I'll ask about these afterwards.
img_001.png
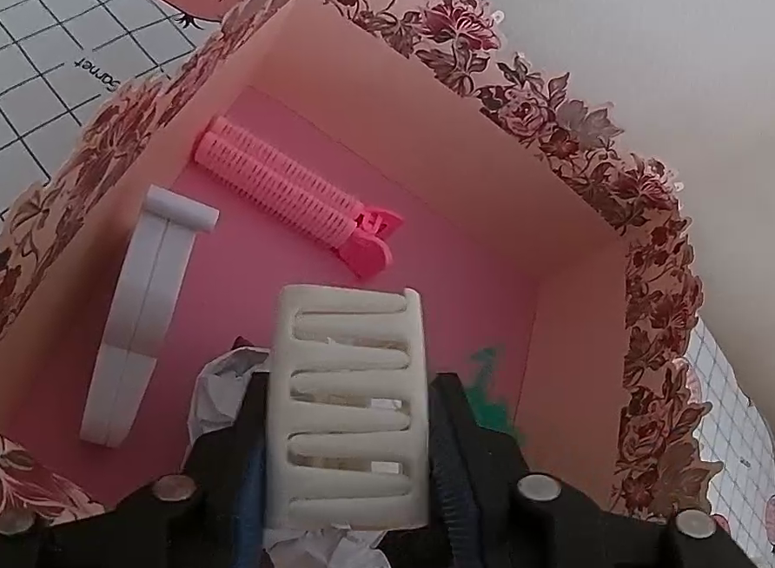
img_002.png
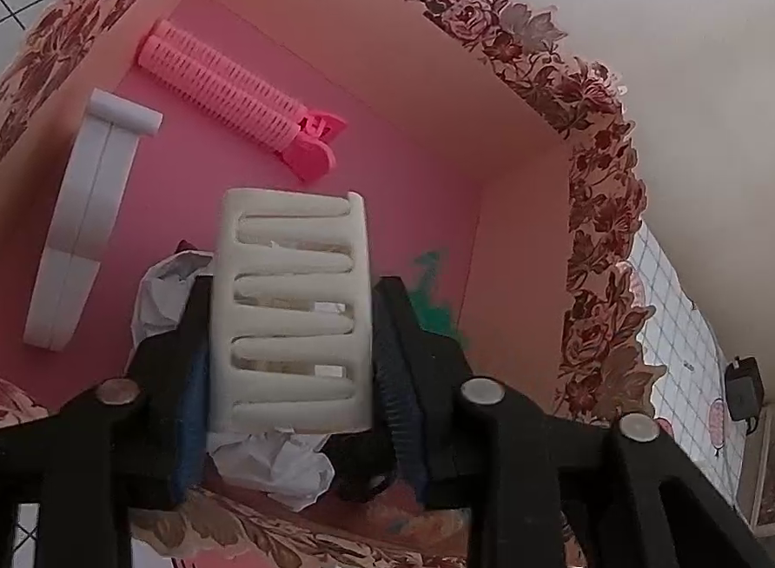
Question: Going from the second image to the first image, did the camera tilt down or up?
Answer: up

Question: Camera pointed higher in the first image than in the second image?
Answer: yes

